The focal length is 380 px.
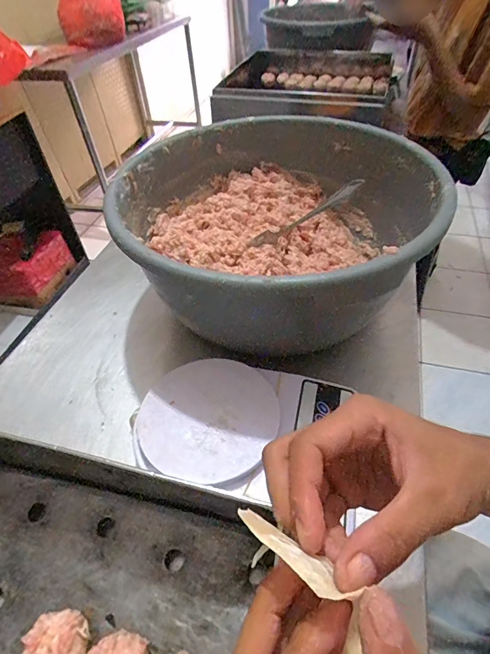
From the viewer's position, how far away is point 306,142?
0.560 meters

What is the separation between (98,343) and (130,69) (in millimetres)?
2419

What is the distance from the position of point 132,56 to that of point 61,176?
0.846 meters

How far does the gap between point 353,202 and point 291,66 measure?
2.390 feet

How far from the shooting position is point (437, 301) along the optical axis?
5.841 ft

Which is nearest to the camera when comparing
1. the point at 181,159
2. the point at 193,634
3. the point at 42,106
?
the point at 193,634

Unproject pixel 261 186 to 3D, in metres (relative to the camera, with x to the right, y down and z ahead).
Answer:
(0.025, -0.208, 0.558)

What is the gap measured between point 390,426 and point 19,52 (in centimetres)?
142.8

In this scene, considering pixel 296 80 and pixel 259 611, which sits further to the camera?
pixel 296 80

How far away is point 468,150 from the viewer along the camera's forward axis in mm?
1479

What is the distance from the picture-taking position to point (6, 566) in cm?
30.8

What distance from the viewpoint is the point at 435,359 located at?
1.505 metres

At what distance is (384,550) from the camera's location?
0.540 ft

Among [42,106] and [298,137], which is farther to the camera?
[42,106]

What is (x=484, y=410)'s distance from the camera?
4.550 ft

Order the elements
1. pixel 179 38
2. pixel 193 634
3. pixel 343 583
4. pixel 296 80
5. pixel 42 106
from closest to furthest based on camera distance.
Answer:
1. pixel 343 583
2. pixel 193 634
3. pixel 296 80
4. pixel 42 106
5. pixel 179 38

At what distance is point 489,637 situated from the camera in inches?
15.75

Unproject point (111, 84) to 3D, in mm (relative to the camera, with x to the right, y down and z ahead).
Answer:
(-762, -1384, 2150)

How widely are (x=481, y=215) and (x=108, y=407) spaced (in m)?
2.528

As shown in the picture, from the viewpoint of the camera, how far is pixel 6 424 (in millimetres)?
406

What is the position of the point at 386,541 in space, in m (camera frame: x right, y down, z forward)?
(0.062, 0.095, 0.167)

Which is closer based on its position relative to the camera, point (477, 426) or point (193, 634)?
point (193, 634)

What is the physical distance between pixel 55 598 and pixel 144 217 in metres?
0.405
